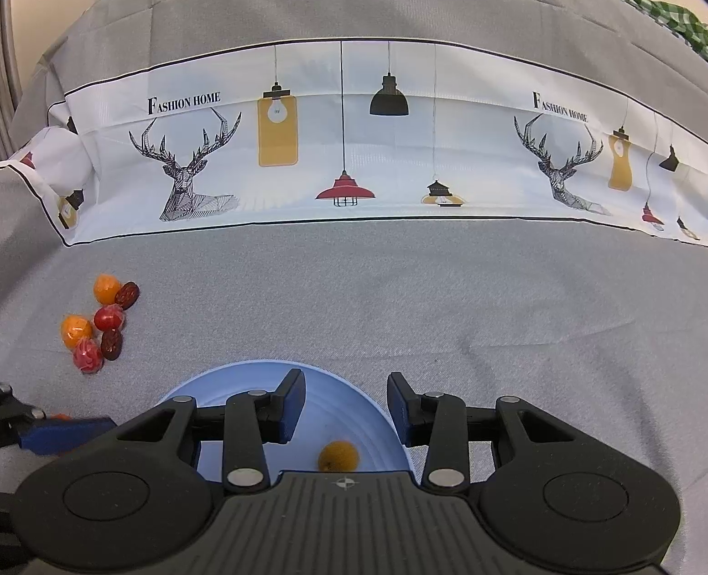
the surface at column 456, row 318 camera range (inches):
12.0
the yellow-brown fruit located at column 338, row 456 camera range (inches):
7.9
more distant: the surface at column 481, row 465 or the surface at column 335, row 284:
surface at column 335, row 284
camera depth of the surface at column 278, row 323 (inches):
11.9
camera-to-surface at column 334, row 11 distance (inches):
14.8
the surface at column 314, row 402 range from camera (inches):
9.2
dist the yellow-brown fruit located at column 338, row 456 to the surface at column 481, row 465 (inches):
3.7
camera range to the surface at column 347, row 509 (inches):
1.9
